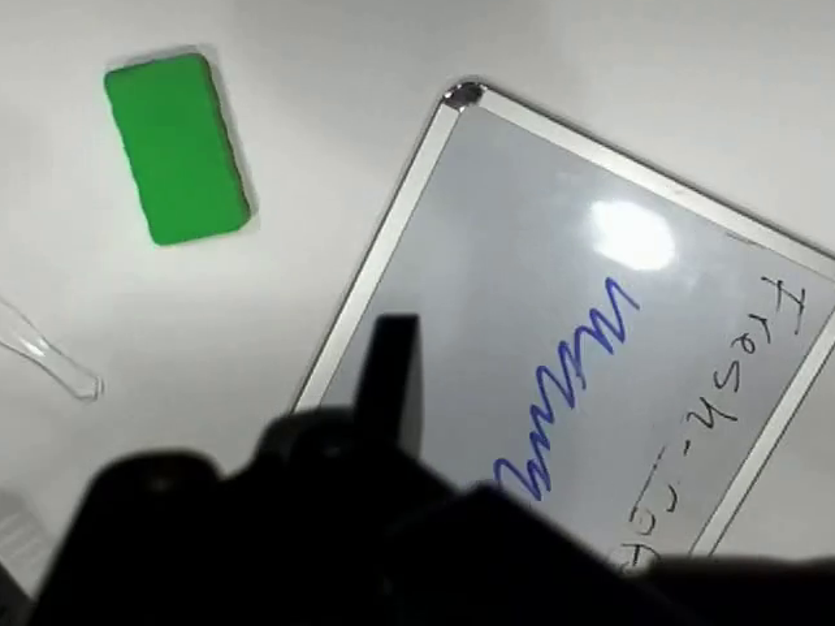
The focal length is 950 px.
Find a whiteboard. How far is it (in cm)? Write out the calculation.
Location: (635, 320)
Edge pixels: (376, 238), (780, 436)
Apparent span = sqrt((780 - 376)^2 + (436 - 238)^2) = 450 px
Physical span: about 28.6 cm
Distance = focal length * physical span / apparent span = 950 * 28.6 / 450 = 60.4 cm
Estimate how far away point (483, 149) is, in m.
0.561
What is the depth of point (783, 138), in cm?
56.8
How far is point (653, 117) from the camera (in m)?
0.562
